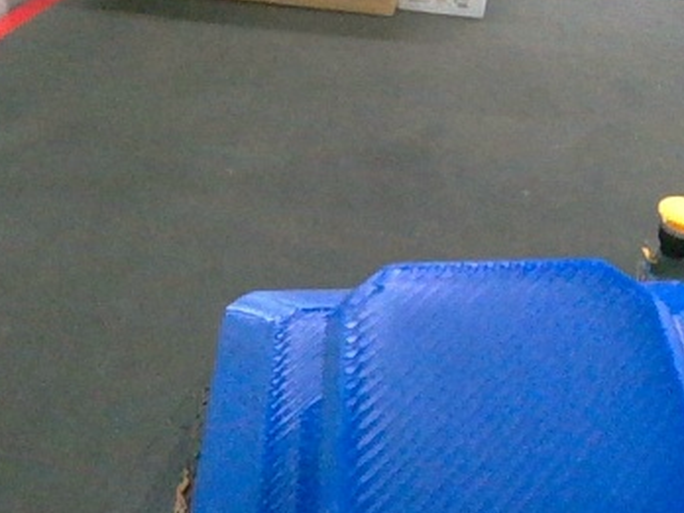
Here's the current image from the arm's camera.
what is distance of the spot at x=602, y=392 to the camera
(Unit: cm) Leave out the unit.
6.8
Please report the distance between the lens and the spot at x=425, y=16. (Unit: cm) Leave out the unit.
123.1
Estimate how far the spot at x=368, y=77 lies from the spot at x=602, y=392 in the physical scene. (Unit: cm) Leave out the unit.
95.4
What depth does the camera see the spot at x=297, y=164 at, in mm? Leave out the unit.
776
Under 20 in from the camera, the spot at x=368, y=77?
No
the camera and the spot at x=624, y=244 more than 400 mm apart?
Yes
